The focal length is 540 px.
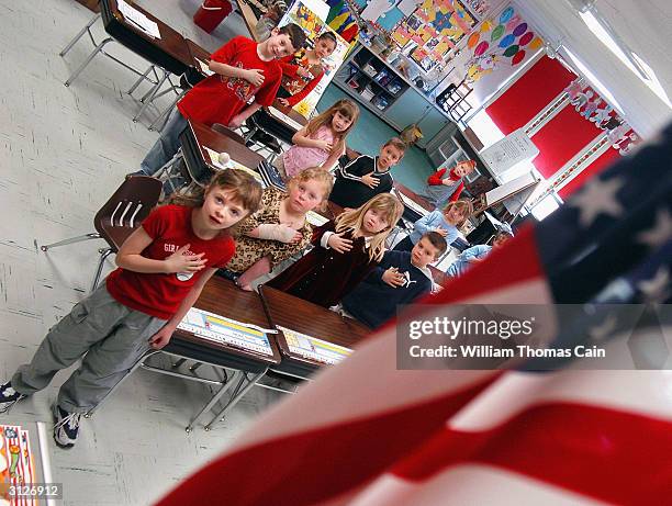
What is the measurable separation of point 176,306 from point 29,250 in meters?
1.62

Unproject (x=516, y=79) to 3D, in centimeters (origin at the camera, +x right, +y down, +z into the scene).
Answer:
(420, -404, 1247)

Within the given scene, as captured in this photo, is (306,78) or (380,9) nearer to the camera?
(306,78)

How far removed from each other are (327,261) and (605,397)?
3.31m

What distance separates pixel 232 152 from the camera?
450 centimetres

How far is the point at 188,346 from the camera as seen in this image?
106 inches

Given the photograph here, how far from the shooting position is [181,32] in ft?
27.0

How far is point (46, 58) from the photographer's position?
17.1 ft

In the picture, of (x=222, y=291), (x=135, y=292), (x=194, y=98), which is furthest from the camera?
(x=194, y=98)

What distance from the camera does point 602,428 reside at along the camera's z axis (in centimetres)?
57

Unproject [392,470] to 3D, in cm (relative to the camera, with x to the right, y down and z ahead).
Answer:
(6, 25, 61)

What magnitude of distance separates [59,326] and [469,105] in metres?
12.0

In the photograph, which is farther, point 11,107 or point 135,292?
point 11,107

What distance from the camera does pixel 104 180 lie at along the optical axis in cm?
455

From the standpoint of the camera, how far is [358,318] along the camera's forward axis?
3.98 metres

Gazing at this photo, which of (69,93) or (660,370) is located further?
(69,93)

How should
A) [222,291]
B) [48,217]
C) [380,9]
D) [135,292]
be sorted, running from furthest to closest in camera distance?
[380,9] → [48,217] → [222,291] → [135,292]

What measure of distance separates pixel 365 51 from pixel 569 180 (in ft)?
17.6

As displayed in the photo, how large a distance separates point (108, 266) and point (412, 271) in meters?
2.29

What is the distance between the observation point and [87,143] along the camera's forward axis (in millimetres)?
4727

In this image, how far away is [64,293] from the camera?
348cm

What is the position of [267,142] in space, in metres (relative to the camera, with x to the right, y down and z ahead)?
(-0.82, -1.32, 6.39)

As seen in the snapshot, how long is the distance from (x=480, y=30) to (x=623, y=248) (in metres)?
12.6
